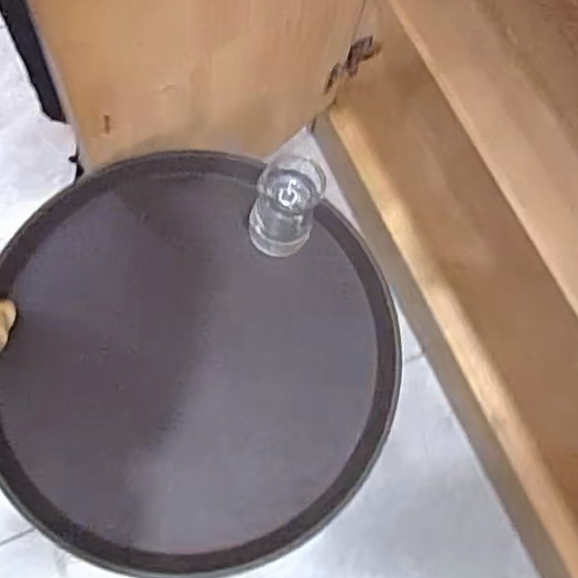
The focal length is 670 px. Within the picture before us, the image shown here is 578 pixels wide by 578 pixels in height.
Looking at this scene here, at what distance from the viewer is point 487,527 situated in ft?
3.16

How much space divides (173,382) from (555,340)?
1.900ft

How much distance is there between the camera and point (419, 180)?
3.292 ft

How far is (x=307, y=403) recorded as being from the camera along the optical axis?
0.57 metres

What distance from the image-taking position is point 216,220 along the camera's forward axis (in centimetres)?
59.0

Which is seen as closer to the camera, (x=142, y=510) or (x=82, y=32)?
(x=82, y=32)

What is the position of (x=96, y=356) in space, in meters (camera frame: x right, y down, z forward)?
(-0.159, 0.055, 0.554)

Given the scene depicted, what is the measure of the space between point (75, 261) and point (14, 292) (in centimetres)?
5.4

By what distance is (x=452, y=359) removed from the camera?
2.995 feet

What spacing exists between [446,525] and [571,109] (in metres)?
0.59

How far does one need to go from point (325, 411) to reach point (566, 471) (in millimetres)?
456

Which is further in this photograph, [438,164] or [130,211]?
[438,164]

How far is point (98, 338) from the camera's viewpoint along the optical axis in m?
0.56

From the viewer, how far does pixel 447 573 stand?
934mm

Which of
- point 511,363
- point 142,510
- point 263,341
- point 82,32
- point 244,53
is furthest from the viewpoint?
point 511,363

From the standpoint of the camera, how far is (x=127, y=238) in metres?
0.58

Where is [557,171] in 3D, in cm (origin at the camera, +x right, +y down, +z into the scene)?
(27.7, -12.2, 68.1)

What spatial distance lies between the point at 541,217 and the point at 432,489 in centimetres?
48.1

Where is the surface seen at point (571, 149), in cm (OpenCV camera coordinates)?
(29.7, -14.7, 69.3)

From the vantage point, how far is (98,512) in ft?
1.70

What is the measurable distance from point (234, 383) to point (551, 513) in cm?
50.2

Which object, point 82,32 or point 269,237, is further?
point 269,237

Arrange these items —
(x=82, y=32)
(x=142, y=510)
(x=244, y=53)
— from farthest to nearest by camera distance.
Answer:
(x=244, y=53) → (x=142, y=510) → (x=82, y=32)
